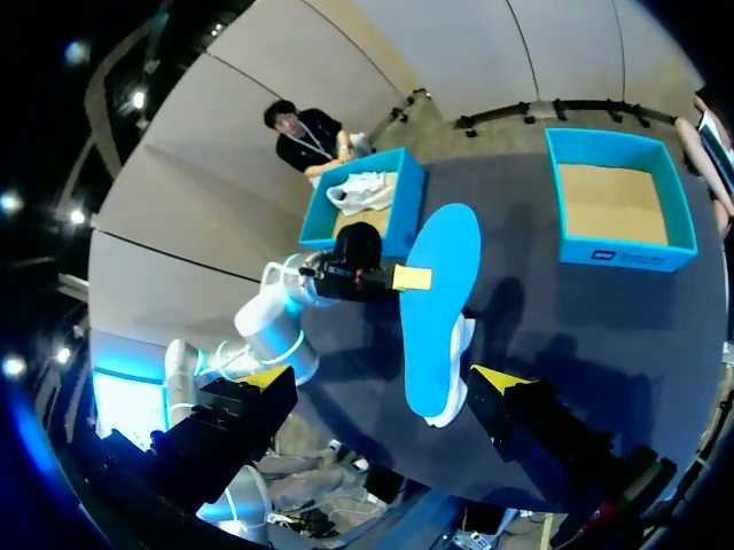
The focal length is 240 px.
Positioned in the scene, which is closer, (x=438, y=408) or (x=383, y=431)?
(x=438, y=408)

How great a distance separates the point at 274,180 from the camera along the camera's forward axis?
175.5 centimetres

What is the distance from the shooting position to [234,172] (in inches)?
58.30

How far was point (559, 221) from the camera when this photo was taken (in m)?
0.436

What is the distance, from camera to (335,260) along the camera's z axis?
323mm

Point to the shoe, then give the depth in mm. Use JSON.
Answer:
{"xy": [463, 338], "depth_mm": 519}

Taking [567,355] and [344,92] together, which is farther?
[344,92]

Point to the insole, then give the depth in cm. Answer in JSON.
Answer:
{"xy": [434, 308], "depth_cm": 25.3}

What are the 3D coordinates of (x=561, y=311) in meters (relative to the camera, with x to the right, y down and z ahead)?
(0.406, 0.067, 0.438)

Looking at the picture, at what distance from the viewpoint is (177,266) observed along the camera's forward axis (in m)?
1.122

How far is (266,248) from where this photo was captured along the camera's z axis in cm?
173.7

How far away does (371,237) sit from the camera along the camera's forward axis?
340 millimetres

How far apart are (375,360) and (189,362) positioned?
1.707ft

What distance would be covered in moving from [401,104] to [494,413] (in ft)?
9.018

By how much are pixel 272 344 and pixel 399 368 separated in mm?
378

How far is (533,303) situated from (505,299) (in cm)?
7.3

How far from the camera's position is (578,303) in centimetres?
41.5

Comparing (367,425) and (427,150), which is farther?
(427,150)

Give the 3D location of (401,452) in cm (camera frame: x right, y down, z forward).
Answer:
(5.4, 48.1, 55.9)
